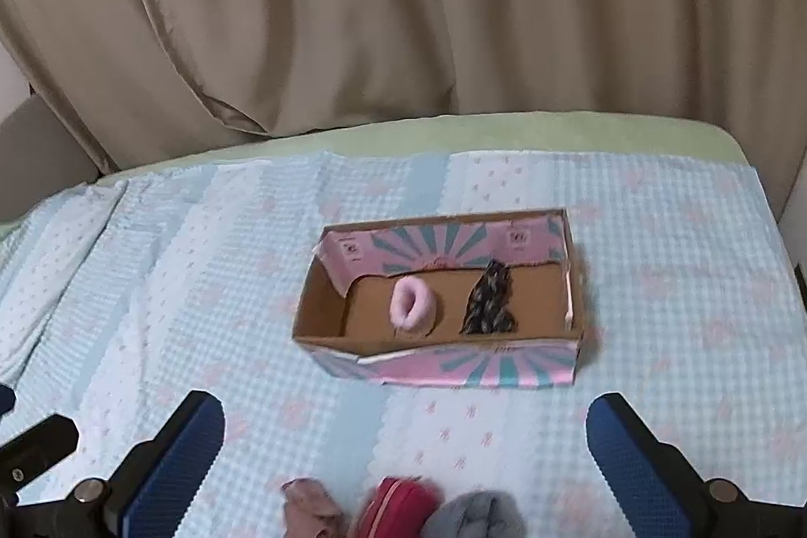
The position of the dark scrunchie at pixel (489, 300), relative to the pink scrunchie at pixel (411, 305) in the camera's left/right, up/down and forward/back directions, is 9.0 cm right, 0.8 cm up and 2.8 cm back.
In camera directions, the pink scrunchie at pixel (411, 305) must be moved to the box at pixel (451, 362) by 4.0 cm right, 5.3 cm down and 8.3 cm back.
